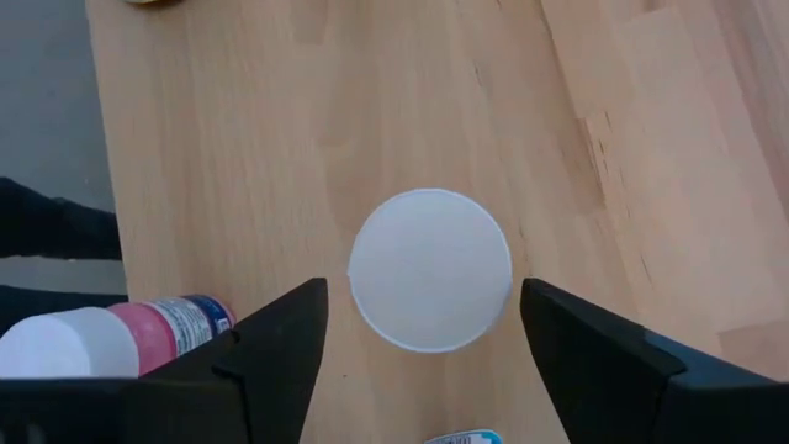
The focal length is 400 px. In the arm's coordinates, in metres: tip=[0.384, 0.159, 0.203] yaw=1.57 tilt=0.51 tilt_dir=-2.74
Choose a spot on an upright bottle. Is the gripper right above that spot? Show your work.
Upright bottle: at (430, 270)
Where the gripper would land: (431, 293)
Error right in the picture ≈ 0.000 m
Error up in the picture ≈ 0.006 m
Picture right, in the arm's axes = (cos(yaw), sin(yaw)) = (cos(1.57), sin(1.57)) = (0.001, 1.000)
Picture up, in the arm's axes = (-sin(yaw), cos(yaw)) = (-1.000, 0.001)
Move = error right * picture right + error up * picture up = 0.000 * (0.001, 1.000) + 0.006 * (-1.000, 0.001) = (-0.006, 0.000) m
New position = tip + move = (0.384, 0.159) + (-0.006, 0.000) = (0.378, 0.159) m
Length of the move = sqrt((-0.006)^2 + 0.000^2) = 0.006 m
Lined up (within 0.02 m)? 0.006 < 0.02, so yes
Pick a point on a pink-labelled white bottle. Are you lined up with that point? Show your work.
Pink-labelled white bottle: at (112, 336)
Where the gripper would land: (431, 293)
Error right in the picture ≈ -0.097 m
Error up in the picture ≈ -0.014 m
Picture right, in the arm's axes = (cos(yaw), sin(yaw)) = (cos(1.57), sin(1.57)) = (0.001, 1.000)
Picture up, in the arm's axes = (-sin(yaw), cos(yaw)) = (-1.000, 0.001)
Move = error right * picture right + error up * picture up = -0.097 * (0.001, 1.000) + (-0.014) * (-1.000, 0.001) = (0.014, -0.097) m
New position = tip + move = (0.384, 0.159) + (0.014, -0.097) = (0.398, 0.062) m
Length of the move = sqrt(0.014^2 + (-0.097)^2) = 0.098 m
Lined up (within 0.02 m)? 0.098 >= 0.02, so no
